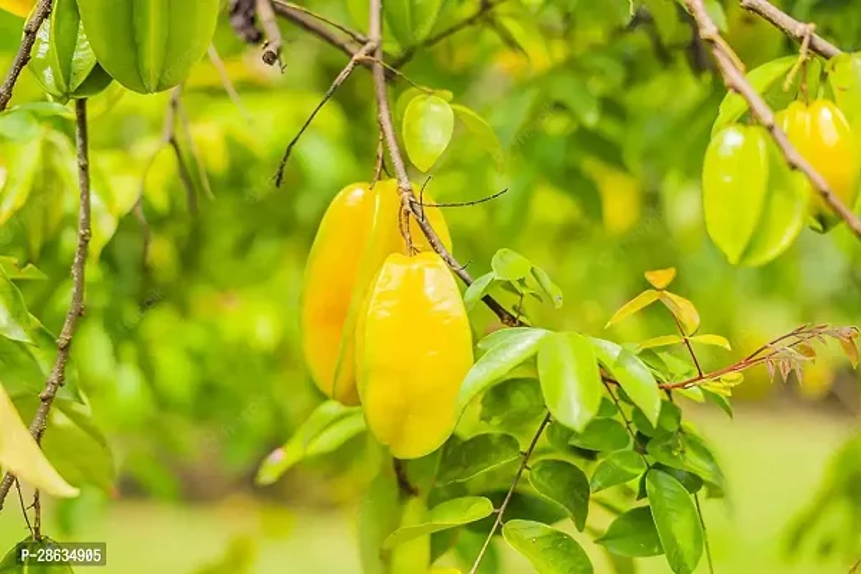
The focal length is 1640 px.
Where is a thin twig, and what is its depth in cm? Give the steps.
Pixel: (322, 104)
Edge pixels: (276, 185), (369, 42)
Size in pixels = √((369 − 276)² + (185 − 42)²) = 171 px
Actual size ≈ 7.8 cm
Distance from the camera = focal length × actual size / size in pixels = 1640 × 7.8 / 171 = 74.8 cm
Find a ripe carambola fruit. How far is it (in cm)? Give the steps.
Pixel: (350, 276)
Edge pixels: (316, 382), (385, 181)
Size in pixels = √((385 − 316)² + (382 − 181)²) = 213 px
Actual size ≈ 10.0 cm
Distance from the camera = focal length × actual size / size in pixels = 1640 × 10.0 / 213 = 77.0 cm
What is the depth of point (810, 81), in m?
0.76
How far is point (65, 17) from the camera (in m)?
0.70
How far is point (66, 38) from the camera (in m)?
0.70
